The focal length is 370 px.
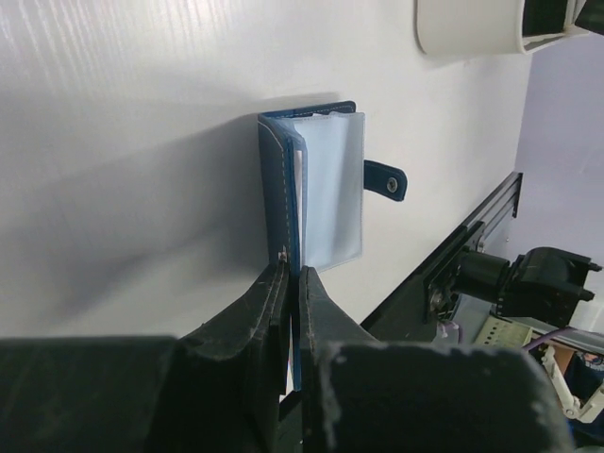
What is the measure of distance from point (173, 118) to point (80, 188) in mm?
48

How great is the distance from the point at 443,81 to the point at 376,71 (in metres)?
0.121

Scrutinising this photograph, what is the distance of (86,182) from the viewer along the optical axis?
142mm

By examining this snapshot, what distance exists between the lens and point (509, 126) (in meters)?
0.566

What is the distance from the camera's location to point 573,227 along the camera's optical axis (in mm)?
677

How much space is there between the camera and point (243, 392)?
5.3cm

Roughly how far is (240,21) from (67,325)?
156 millimetres

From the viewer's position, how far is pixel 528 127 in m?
0.659

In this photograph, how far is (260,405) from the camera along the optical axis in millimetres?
65

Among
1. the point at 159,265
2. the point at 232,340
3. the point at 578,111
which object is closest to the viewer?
the point at 232,340

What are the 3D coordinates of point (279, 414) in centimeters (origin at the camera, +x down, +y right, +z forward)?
(4.9, -0.7, 9.8)

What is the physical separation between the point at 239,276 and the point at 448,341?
457mm

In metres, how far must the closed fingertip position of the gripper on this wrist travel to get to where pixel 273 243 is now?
0.064

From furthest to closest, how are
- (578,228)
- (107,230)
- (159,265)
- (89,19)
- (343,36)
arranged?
(578,228), (343,36), (159,265), (107,230), (89,19)

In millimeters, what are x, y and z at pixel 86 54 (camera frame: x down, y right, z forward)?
(-64, -79, 132)

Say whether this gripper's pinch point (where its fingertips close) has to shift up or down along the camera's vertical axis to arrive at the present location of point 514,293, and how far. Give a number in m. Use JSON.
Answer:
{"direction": "down", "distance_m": 0.061}

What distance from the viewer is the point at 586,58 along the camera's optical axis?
1.867 ft

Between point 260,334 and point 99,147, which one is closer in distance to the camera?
point 260,334

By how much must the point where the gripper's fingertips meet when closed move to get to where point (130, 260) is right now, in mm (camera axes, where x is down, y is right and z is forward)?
(-3, -73, 14)

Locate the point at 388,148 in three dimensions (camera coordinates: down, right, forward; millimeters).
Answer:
(-68, 68, 307)

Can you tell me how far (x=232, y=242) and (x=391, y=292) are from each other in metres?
0.227

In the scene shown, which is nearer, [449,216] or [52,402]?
[52,402]

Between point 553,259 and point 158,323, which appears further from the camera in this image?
point 553,259

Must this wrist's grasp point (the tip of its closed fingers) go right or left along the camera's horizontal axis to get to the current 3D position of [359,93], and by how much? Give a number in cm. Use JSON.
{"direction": "right", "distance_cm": 4.2}

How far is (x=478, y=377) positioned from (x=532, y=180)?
0.785 m

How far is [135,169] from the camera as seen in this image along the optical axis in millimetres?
155

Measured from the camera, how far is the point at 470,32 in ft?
0.883
